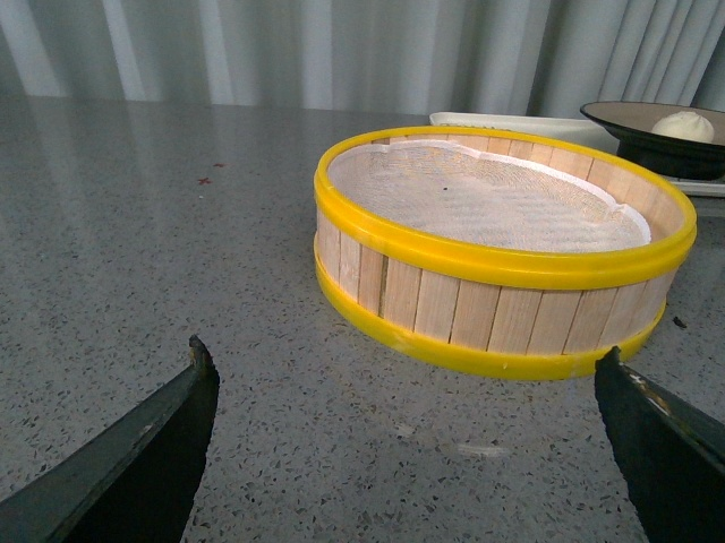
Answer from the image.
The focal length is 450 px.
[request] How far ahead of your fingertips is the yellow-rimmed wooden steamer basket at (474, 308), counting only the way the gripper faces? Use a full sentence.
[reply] The approach-axis offset between the TCP and the yellow-rimmed wooden steamer basket at (474, 308) is 8.4 cm.
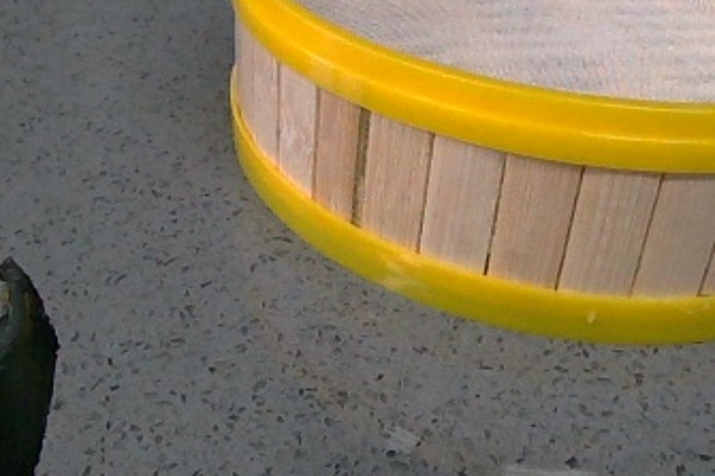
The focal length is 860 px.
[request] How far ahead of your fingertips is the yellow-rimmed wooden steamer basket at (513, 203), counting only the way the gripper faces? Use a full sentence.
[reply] The approach-axis offset between the TCP and the yellow-rimmed wooden steamer basket at (513, 203) is 8.5 cm.
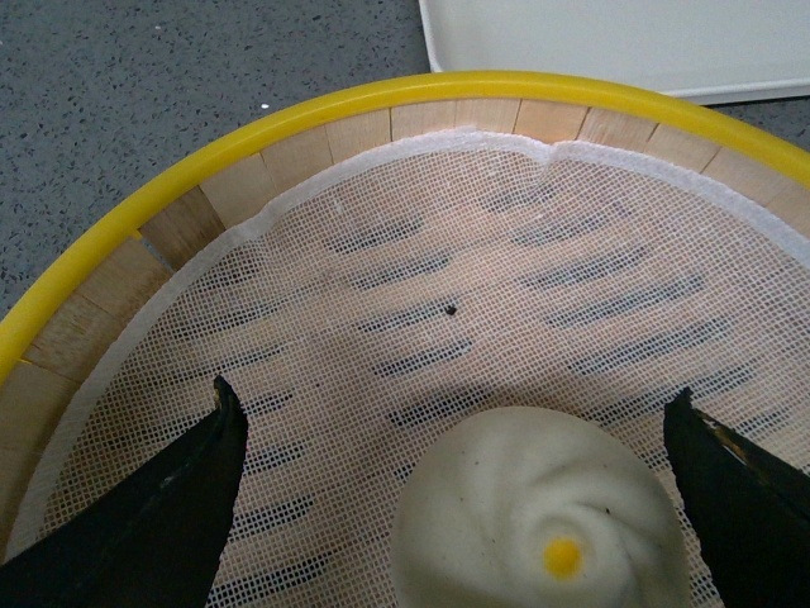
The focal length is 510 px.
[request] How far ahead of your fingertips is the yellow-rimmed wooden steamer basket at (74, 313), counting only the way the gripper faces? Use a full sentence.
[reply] The approach-axis offset between the TCP and the yellow-rimmed wooden steamer basket at (74, 313) is 2.0 cm.
